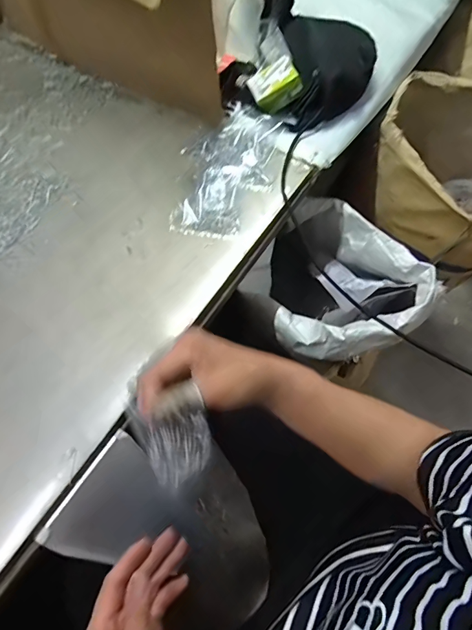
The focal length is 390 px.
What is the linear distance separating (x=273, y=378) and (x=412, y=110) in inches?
31.85

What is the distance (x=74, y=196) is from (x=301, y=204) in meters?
0.380

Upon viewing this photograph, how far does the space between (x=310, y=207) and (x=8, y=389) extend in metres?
0.551

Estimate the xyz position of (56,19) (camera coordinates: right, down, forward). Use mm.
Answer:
(-299, -493, 653)

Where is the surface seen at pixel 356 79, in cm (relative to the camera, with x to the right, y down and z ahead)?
(19.2, -37.4, 62.3)

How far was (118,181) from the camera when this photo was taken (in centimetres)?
57.5

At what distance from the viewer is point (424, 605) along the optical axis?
0.240 m

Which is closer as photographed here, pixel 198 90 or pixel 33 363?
pixel 33 363

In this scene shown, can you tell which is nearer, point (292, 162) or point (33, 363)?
point (33, 363)

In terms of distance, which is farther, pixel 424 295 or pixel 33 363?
pixel 424 295

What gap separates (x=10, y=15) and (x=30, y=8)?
11.3cm

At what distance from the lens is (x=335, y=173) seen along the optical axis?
1225 millimetres

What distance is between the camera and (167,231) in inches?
20.64

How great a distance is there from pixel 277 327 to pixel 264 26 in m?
0.493

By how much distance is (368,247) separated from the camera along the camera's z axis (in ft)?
2.149

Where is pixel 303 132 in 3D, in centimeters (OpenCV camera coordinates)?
(10.7, -28.8, 62.0)

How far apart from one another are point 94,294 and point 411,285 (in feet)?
1.540

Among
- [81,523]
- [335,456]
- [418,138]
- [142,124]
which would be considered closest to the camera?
[335,456]

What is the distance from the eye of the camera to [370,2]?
83.3cm

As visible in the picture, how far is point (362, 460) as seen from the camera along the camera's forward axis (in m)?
0.390

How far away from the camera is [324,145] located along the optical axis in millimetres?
611

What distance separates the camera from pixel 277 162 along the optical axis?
59.1 cm

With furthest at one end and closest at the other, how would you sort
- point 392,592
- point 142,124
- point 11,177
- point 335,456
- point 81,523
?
point 142,124 > point 11,177 > point 81,523 > point 335,456 > point 392,592
